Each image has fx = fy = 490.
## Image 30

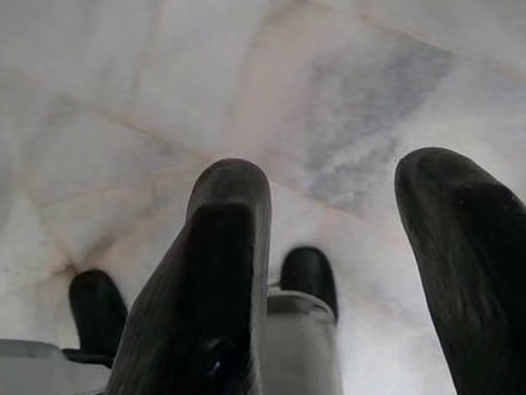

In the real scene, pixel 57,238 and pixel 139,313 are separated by 669 millimeters, point to point.
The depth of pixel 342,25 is 627 millimeters.
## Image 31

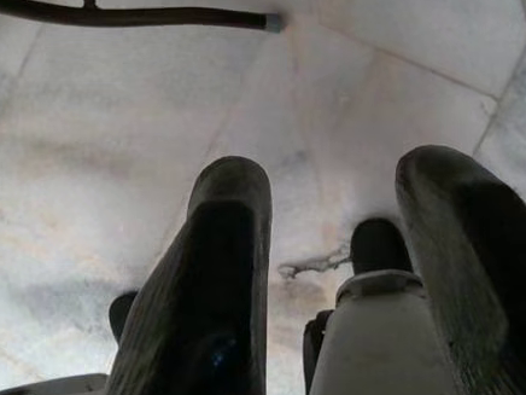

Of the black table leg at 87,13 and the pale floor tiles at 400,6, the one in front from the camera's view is the black table leg.
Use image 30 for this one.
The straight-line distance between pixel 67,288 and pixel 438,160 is 676 millimeters.
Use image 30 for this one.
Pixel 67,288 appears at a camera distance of 683 millimeters.
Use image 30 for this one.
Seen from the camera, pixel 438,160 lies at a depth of 90 millimeters.
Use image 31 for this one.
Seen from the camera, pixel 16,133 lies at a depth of 730 millimeters.
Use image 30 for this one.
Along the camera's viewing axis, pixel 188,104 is 658 millimeters out.
